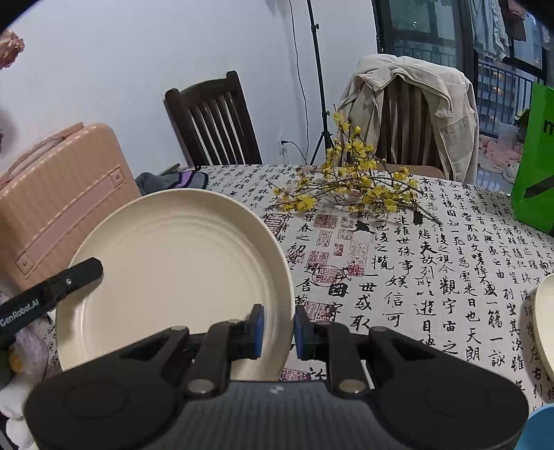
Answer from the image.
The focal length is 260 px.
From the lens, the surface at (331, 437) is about 4.0 centimeters away.
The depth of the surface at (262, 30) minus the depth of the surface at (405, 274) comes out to 76.6 centimeters.
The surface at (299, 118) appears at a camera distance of 169.7 centimeters.
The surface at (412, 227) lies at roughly 37.6 centimeters from the camera.
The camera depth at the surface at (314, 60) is 126.2 centimeters.
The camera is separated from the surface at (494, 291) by 25.7 centimeters.
